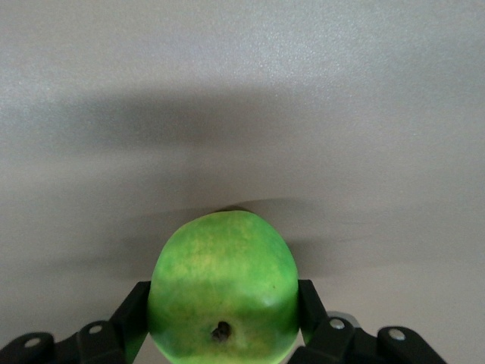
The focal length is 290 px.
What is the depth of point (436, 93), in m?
0.153
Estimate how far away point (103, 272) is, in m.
0.188
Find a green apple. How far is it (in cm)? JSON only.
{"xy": [223, 297], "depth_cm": 11.9}
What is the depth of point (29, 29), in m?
0.145
